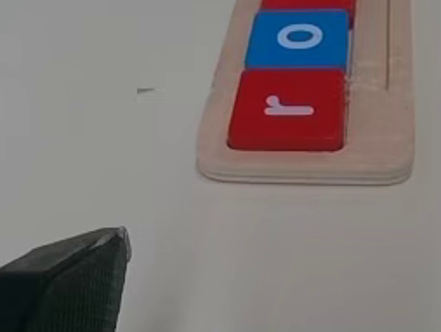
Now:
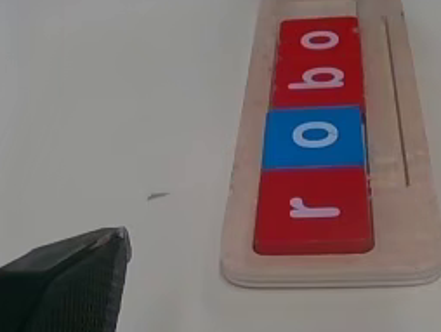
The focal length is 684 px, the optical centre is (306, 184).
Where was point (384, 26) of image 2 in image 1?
out of view
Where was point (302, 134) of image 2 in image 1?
[287, 36]
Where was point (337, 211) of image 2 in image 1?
[311, 110]
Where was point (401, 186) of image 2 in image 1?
[381, 90]
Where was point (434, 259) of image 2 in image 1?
[404, 161]
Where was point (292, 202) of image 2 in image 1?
[268, 100]
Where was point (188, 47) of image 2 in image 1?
out of view
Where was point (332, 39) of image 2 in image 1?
out of view
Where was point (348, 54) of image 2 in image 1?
out of view
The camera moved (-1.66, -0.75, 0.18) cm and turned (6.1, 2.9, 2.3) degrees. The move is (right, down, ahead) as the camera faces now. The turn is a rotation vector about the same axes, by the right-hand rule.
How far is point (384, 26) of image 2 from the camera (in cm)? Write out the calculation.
Same point in image 1: out of view, so can't triangulate
Depth ≈ 26.4 cm
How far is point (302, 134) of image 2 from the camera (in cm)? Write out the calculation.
Same point in image 1: (287, 36)
Lens distortion: small
Without the rotation = (287, 36) rotated by (-6.1, -2.9, -2.3) degrees = (248, 112)
Shift in x = 248 - 302 = -54 px
Pixels from centre = 248 - 306 = -58 px
Depth = (focal length * move right - pixels from centre * move ahead) / shift = (684 * (-1.66) - (-58) * 0.18) / (-54) = (-1135.44 - (-10.44)) / (-54) = -1125 / (-54) = 20.8 cm
